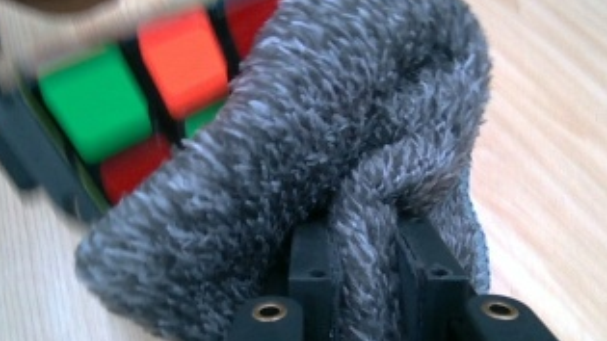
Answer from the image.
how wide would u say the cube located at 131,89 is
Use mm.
20
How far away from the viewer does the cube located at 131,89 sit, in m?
0.104
